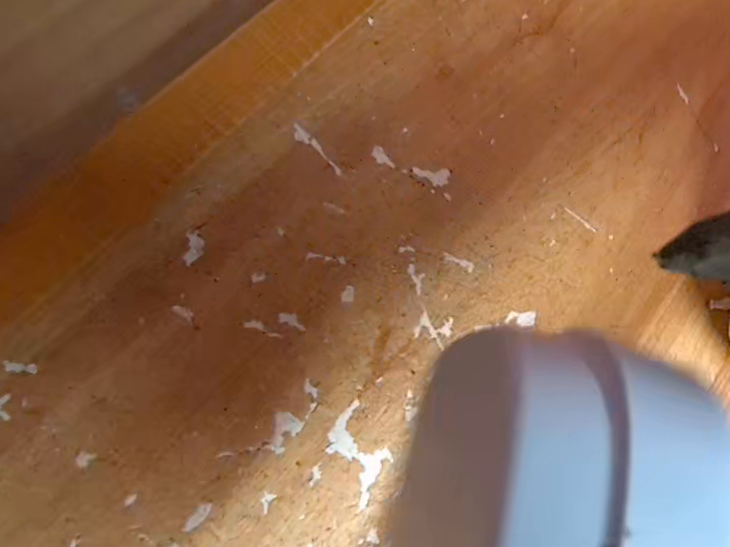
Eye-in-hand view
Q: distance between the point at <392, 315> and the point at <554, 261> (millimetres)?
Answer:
80
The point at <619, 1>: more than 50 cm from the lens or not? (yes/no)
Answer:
no
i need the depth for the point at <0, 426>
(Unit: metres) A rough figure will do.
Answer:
0.23
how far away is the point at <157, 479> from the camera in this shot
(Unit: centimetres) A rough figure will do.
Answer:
24
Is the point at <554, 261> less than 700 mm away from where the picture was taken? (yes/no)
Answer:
yes
